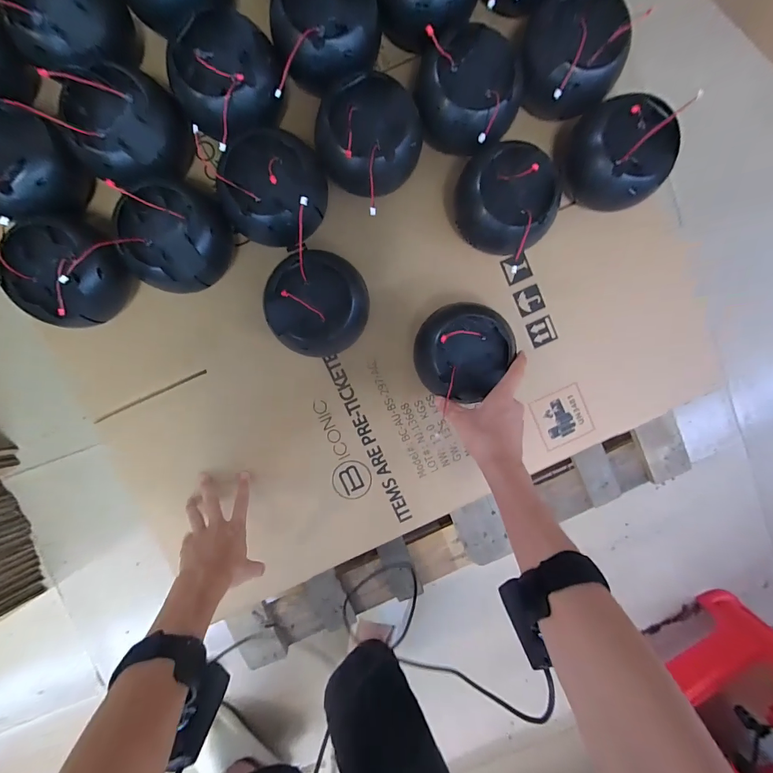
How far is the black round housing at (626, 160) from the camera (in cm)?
48.7
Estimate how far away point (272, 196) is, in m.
0.427
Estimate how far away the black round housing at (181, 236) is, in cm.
47.5
